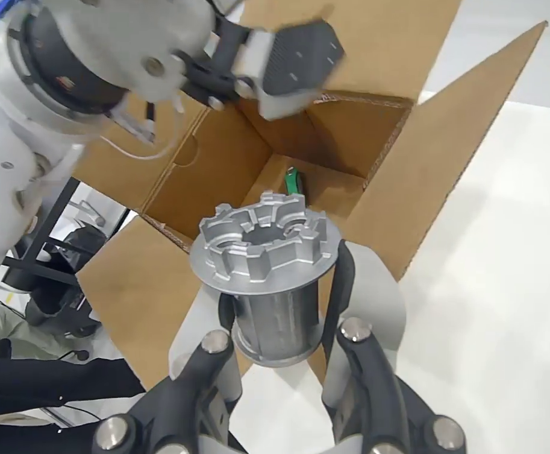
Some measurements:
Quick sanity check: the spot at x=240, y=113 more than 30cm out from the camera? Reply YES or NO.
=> YES
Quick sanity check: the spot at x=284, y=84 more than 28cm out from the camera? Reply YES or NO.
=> NO
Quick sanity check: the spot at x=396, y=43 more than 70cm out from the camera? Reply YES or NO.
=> NO
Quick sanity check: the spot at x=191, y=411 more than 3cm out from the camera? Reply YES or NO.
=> YES
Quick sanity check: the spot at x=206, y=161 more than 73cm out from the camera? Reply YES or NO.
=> NO
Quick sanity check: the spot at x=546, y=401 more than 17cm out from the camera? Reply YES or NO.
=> YES
